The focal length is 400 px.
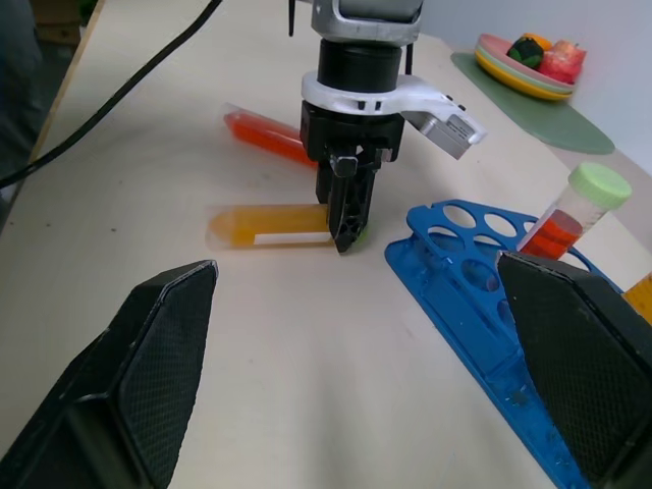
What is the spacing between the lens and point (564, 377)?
0.074m

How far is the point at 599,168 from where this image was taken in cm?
24.7

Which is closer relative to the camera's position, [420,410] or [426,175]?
[420,410]

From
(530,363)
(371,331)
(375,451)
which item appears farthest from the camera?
(371,331)

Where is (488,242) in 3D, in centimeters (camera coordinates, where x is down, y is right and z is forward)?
(0.1, 12.5, 29.5)

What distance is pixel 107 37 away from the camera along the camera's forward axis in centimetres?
43.9

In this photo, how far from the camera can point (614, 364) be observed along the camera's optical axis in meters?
0.062

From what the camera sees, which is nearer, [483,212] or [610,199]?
[610,199]

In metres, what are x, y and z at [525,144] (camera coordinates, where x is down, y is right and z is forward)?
(-0.134, 0.285, 0.552)

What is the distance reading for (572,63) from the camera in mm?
681

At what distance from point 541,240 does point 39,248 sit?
0.317 meters

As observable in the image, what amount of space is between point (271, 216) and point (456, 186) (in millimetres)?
220

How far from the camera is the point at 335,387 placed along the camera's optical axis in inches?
8.92

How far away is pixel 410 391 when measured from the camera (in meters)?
0.238

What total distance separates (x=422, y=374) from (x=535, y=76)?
2.026 ft

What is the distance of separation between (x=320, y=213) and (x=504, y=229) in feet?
0.532

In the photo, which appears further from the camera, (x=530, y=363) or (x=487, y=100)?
(x=487, y=100)

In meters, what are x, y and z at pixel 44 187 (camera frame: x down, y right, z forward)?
(-0.036, -0.184, 0.267)

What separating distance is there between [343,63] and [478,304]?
6.26 inches

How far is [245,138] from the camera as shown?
352 mm

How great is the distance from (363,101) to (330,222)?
8.5cm

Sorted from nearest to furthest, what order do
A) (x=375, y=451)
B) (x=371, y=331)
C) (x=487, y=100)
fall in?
1. (x=375, y=451)
2. (x=371, y=331)
3. (x=487, y=100)

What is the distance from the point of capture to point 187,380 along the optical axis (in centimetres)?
7.9
